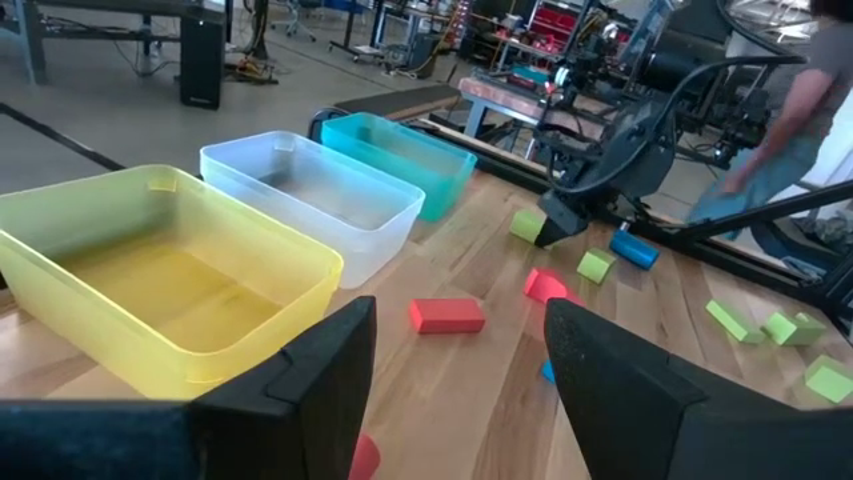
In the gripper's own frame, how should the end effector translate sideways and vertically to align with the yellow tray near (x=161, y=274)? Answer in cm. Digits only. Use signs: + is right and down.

-21.3, 7.6

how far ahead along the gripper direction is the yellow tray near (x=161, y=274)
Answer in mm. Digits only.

198

